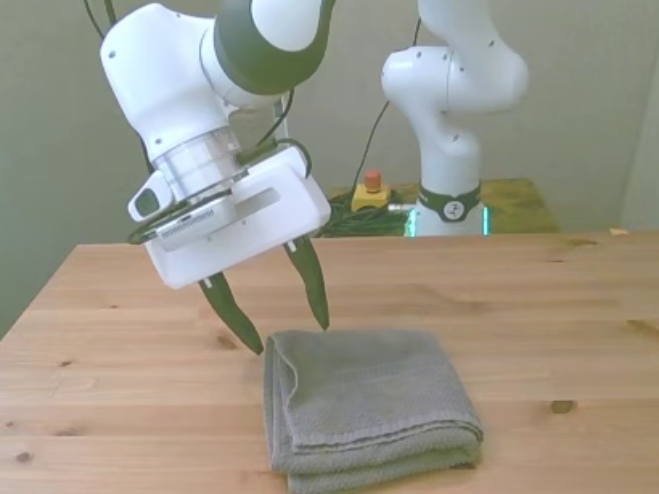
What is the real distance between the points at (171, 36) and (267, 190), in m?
0.166
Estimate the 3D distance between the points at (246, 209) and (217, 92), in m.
0.119
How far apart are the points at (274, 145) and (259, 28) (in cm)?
10.8
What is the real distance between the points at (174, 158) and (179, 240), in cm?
9.8
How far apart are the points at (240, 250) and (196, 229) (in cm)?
5.1
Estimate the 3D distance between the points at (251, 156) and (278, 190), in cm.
4.5
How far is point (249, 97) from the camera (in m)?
0.604
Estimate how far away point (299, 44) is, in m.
0.549
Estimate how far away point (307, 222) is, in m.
0.606
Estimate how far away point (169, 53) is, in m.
0.580
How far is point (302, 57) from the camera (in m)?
0.554
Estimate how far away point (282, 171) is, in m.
0.594
